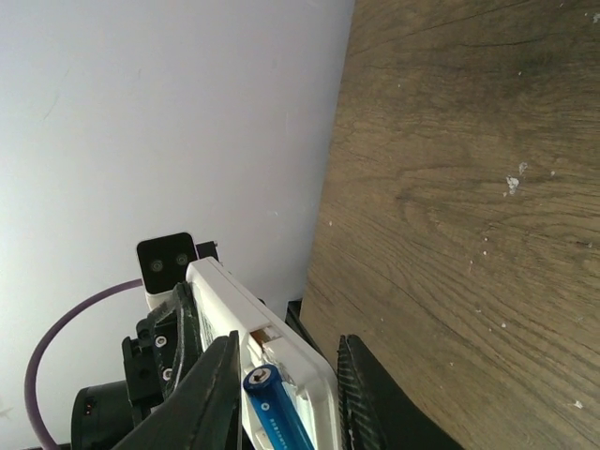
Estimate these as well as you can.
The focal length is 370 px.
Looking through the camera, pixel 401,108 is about 433 mm away.
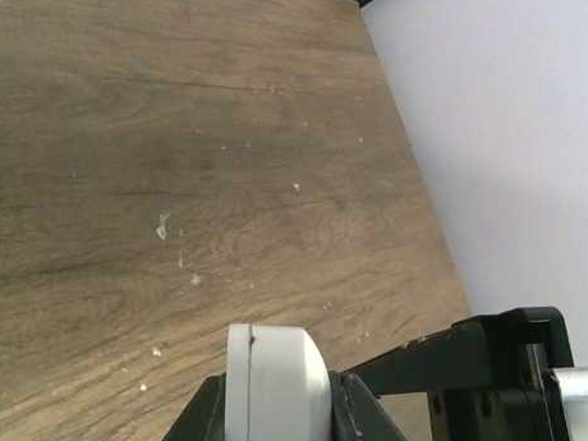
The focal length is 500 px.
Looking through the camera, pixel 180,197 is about 377 mm away.
